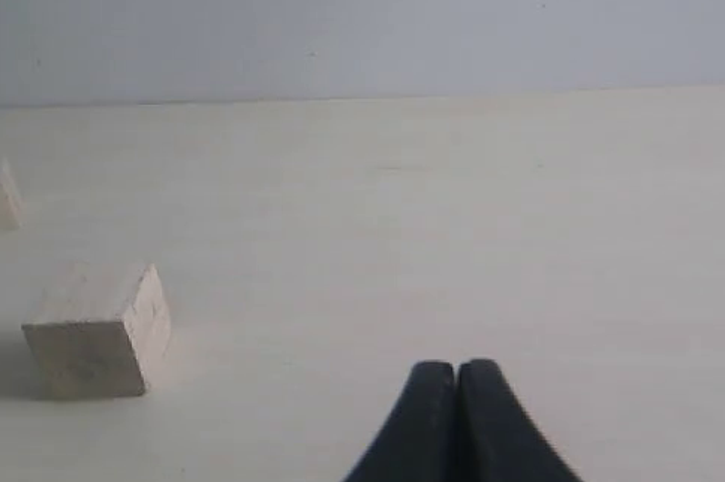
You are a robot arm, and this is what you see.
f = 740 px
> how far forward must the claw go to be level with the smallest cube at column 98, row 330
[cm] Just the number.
21.7
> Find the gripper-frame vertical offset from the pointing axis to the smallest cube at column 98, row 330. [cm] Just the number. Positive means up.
-10.6
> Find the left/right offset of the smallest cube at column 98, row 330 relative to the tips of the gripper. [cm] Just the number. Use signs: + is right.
-16.7
